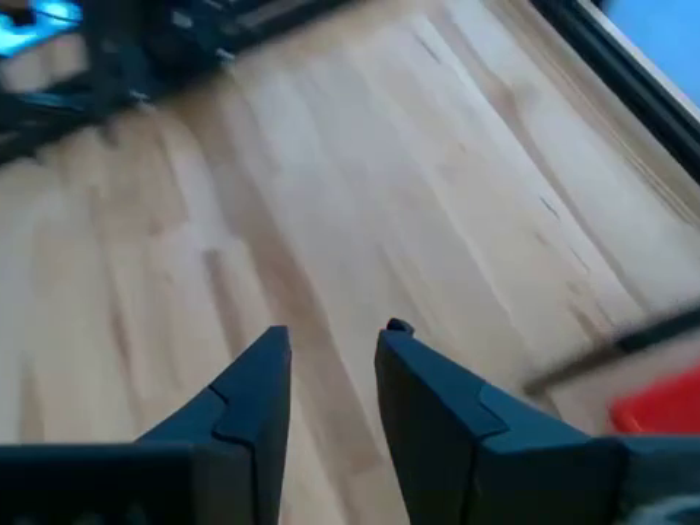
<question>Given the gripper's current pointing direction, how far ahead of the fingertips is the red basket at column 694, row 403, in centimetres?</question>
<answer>The approach depth from the fingertips to the red basket at column 694, row 403 is about 15.2 cm.</answer>
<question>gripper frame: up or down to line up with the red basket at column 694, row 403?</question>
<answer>In the gripper's frame, the vertical direction toward the red basket at column 694, row 403 is down.</answer>
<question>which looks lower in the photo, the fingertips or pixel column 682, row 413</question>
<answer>Pixel column 682, row 413 is lower in the photo.</answer>
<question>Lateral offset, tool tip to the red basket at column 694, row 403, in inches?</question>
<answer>The sideways correction needed to align the end effector with the red basket at column 694, row 403 is 9.7 in right.</answer>
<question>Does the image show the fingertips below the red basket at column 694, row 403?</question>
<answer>No.</answer>
